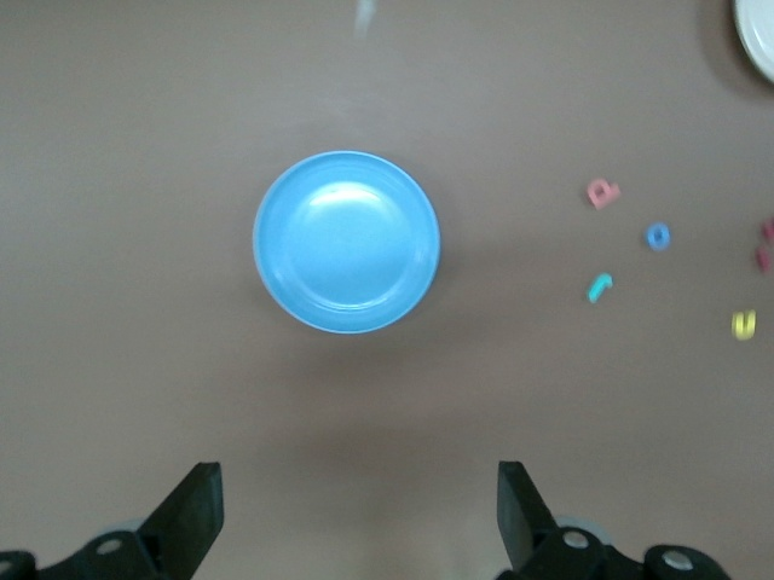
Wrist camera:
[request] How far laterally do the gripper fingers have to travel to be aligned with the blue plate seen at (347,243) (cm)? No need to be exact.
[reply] Left 4 centimetres
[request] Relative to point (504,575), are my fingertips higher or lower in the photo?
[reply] Higher
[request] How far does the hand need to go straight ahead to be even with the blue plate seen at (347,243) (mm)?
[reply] About 369 millimetres
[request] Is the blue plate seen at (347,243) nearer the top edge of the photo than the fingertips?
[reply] Yes
